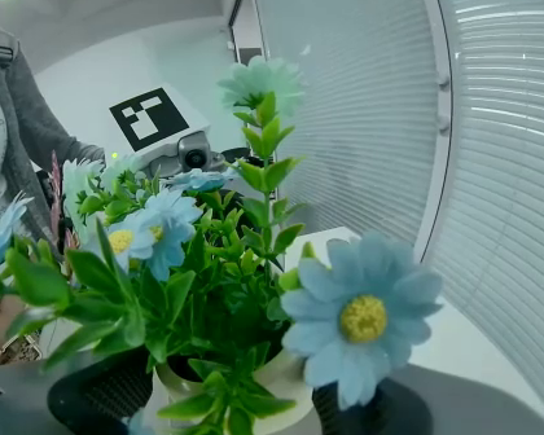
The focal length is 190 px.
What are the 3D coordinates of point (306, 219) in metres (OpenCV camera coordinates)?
(0.203, 0.009, 1.179)

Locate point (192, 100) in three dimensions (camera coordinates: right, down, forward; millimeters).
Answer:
(-778, -1264, 1850)

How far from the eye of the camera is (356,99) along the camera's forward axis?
2.056 ft

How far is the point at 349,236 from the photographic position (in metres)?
0.604

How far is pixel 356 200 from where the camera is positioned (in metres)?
0.749

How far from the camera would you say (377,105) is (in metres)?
0.557

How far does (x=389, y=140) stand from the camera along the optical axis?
1.826ft

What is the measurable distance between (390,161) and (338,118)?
0.286m

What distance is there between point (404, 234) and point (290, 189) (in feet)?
2.753

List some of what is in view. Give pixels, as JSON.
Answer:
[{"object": "pot", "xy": [290, 416]}]

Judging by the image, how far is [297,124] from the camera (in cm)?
104.5

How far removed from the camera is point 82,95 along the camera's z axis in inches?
54.00

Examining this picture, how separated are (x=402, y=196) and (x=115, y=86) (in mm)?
2552

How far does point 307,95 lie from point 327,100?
0.154 meters

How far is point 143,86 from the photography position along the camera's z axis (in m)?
1.622
